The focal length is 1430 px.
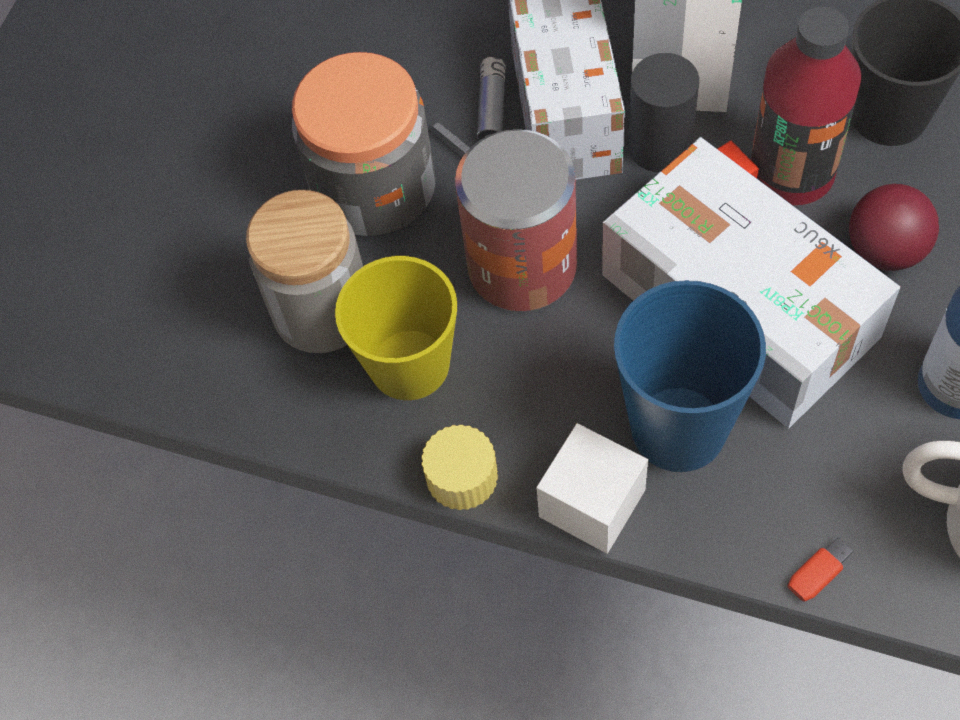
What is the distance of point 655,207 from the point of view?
91.3 cm

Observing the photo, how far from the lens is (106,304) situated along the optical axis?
98.6 centimetres

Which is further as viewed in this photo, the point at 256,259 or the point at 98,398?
the point at 98,398

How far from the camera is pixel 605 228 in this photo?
91.5cm

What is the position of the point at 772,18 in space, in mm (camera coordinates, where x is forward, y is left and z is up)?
(1062, -217, 253)

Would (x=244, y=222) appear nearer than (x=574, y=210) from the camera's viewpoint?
No

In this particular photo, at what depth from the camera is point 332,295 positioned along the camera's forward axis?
89.4 centimetres

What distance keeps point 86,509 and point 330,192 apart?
96.7 centimetres

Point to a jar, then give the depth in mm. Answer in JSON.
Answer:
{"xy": [303, 266], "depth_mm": 868}

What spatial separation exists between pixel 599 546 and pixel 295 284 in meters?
0.245

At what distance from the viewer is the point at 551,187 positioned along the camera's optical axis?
0.873m

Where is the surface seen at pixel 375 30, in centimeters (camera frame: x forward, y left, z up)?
(108.2, 7.9, 24.9)

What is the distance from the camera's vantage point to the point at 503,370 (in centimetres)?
94.2

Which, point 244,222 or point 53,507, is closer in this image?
point 244,222

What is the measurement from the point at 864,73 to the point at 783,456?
0.261 meters

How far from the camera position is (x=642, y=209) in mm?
913

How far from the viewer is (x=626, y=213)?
0.912m

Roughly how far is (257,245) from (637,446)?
268 millimetres
